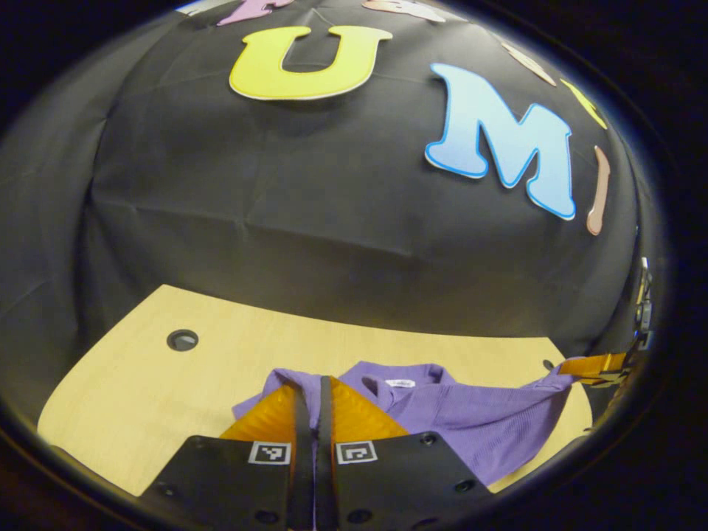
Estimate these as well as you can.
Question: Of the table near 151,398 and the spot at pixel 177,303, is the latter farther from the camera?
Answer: Yep.

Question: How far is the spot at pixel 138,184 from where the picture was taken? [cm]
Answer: 34.6 centimeters.

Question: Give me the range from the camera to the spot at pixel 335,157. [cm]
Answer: 38.5 centimeters.

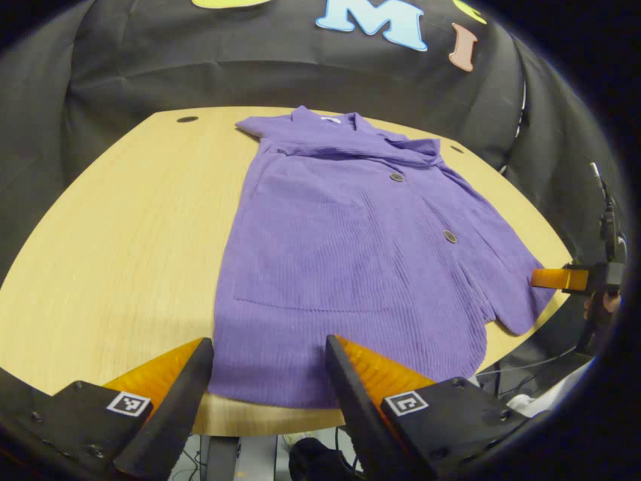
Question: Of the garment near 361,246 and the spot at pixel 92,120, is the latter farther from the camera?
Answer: Yep.

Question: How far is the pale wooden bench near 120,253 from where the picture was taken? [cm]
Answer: 18.1 centimeters.

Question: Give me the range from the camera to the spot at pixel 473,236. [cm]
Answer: 31.9 centimeters.

